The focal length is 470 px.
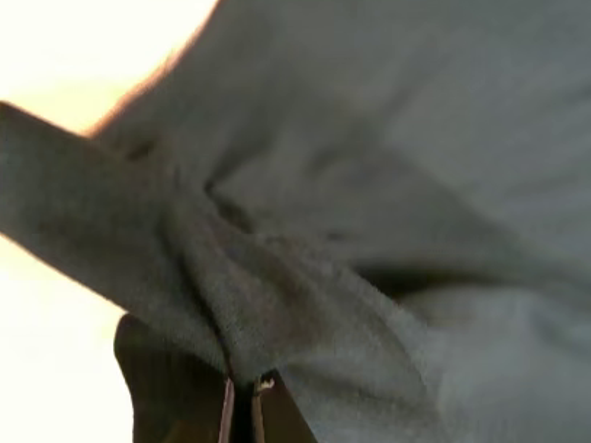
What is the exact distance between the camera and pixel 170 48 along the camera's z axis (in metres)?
0.261

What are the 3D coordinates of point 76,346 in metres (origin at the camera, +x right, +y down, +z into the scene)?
(-0.128, 0.073, 0.262)

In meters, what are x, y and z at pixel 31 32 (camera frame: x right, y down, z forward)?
(-0.143, -0.103, 0.239)

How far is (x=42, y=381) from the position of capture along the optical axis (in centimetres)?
25.9

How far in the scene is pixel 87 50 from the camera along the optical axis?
0.249 m

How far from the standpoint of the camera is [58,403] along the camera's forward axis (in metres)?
0.263

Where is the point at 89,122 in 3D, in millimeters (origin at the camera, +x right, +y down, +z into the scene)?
(-115, -55, 253)

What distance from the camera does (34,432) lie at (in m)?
0.260

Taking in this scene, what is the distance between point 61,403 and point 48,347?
35 millimetres

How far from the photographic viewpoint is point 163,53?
10.25 inches

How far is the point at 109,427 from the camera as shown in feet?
0.894

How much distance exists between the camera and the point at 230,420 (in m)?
0.071

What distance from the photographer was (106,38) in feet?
0.823
